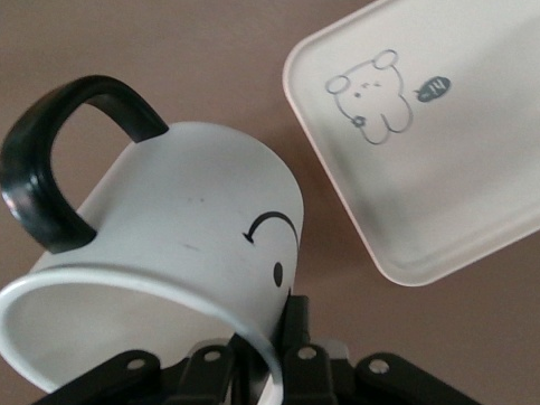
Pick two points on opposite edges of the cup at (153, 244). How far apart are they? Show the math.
Physical size ≈ 8.7 cm
Edge pixels: (26, 230), (296, 260)
Size in the image = sqrt((296 - 26)^2 + (260 - 230)^2) = 272 px
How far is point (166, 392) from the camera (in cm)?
10.7
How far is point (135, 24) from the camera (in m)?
0.325
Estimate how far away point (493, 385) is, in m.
0.385
